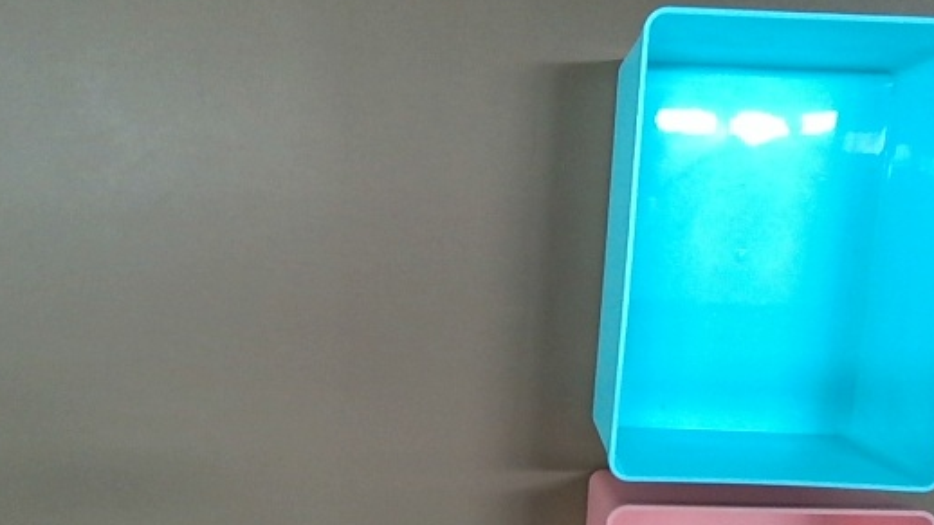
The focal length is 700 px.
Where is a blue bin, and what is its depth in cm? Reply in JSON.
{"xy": [806, 156], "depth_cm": 55.9}
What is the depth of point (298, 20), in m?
0.545
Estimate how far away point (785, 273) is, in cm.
57.2
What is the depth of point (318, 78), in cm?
55.1
